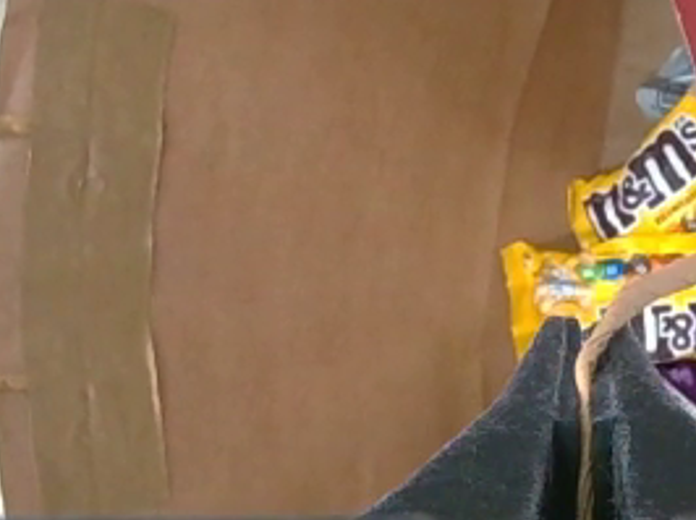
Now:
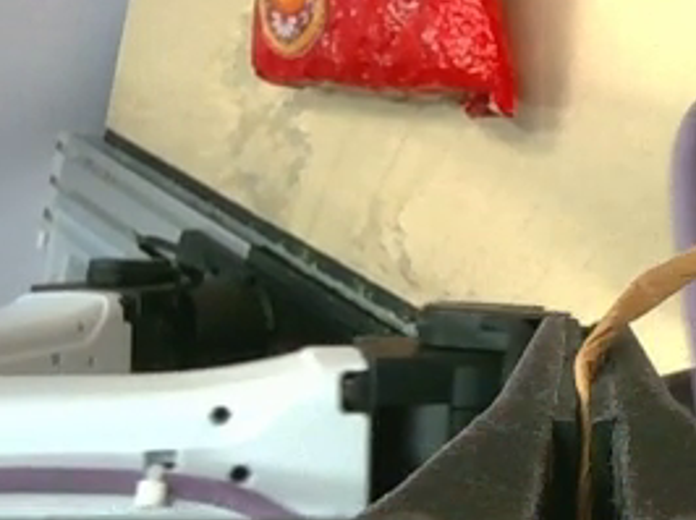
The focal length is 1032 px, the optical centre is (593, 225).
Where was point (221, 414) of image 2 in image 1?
out of view
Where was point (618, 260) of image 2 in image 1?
out of view
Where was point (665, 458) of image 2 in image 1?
on the gripper
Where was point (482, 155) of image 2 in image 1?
hidden
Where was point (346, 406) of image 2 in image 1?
out of view
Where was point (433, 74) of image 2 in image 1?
hidden
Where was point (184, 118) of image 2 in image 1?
out of view
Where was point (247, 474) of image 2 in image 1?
out of view
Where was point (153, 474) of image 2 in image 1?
out of view
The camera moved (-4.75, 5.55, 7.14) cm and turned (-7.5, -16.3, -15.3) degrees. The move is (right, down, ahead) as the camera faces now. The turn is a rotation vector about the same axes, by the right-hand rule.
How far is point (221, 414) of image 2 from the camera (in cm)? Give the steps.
Same point in image 1: out of view, so can't triangulate
Depth ≈ 29.7 cm
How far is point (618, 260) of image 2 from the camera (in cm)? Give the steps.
Same point in image 1: out of view, so can't triangulate
Depth ≈ 51.8 cm
